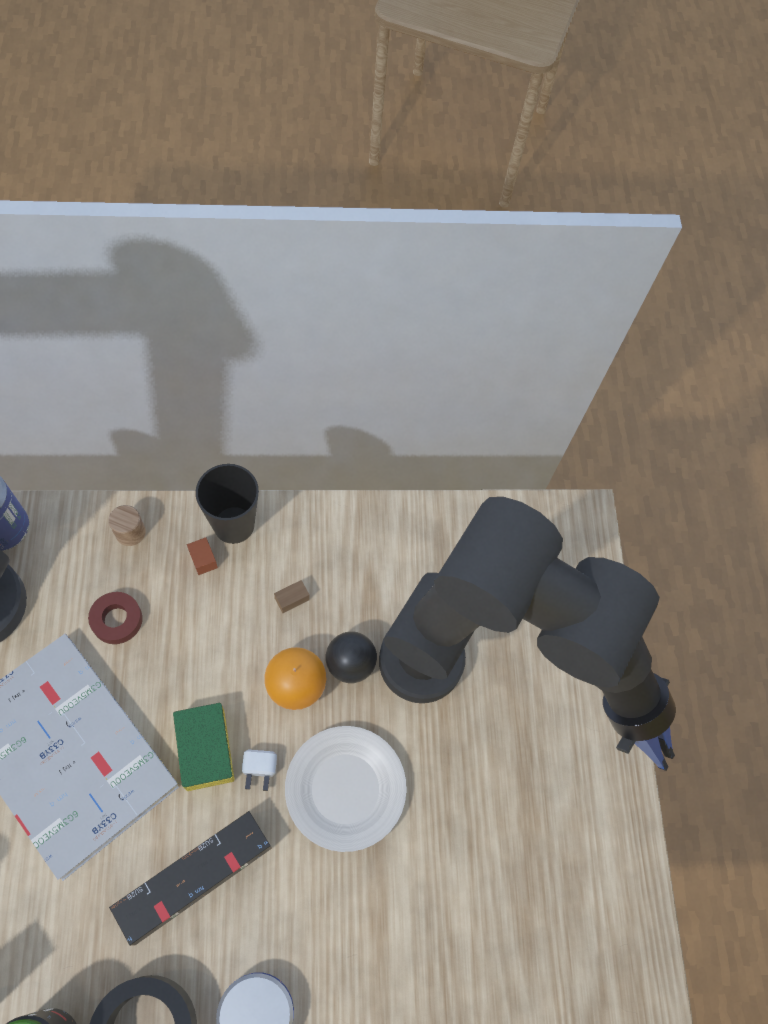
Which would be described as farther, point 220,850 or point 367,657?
point 367,657

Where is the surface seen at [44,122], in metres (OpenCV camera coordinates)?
(-0.935, -1.072, 2.531)

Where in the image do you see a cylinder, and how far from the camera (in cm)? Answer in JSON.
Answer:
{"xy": [127, 525], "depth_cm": 123.0}

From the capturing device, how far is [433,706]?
120.5 centimetres

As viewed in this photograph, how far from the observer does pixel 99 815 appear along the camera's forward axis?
1.100 metres

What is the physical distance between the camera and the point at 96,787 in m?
1.113

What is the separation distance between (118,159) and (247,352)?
146.4cm

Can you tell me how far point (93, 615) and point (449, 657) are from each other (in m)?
0.485

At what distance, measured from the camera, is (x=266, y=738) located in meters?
1.174

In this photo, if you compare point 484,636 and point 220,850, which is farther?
point 484,636

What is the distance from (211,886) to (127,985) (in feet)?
0.429

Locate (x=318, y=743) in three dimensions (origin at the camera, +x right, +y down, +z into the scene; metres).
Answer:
(-0.083, 0.292, 1.161)

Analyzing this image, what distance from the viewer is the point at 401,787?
45.02 inches

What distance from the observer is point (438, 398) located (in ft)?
4.821

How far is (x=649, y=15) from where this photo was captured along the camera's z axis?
9.443 ft

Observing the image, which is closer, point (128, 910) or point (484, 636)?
point (128, 910)

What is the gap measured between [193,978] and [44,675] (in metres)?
0.405

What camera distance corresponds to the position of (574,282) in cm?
121.3
